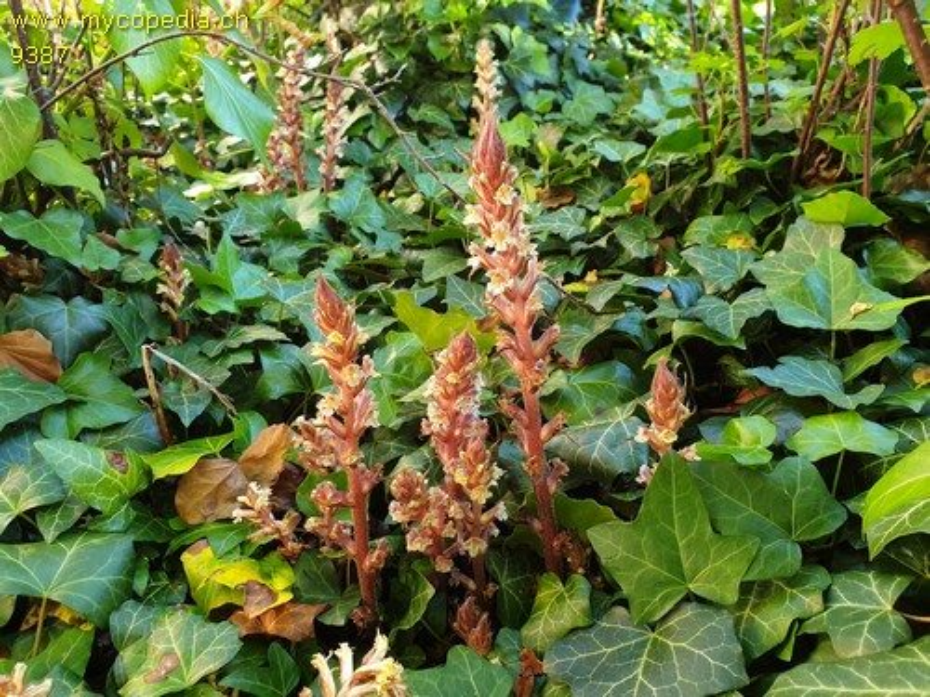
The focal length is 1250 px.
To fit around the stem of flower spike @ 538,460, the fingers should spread 1 centimeter.
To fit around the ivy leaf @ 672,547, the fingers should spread 7 centimeters.
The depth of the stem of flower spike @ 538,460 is 61 centimeters.
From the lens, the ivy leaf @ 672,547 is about 59 centimeters away.
